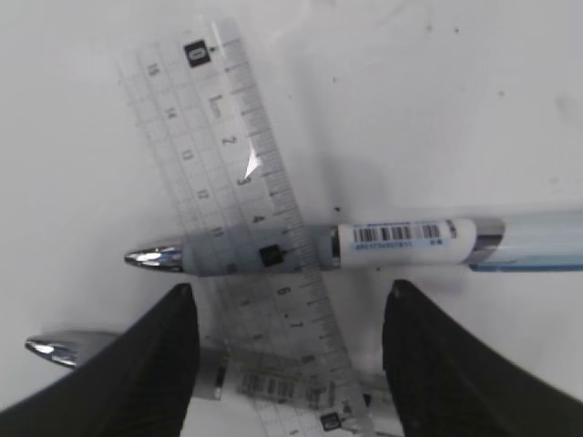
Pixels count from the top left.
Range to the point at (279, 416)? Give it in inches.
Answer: 4.9 in.
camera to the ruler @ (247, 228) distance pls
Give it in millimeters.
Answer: 111 mm.
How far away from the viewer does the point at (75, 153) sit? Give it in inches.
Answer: 4.7 in.
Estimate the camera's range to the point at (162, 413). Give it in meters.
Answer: 0.090 m.
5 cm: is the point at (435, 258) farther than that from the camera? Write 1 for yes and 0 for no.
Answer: 1
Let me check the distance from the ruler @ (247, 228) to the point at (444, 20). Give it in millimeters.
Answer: 70 mm.
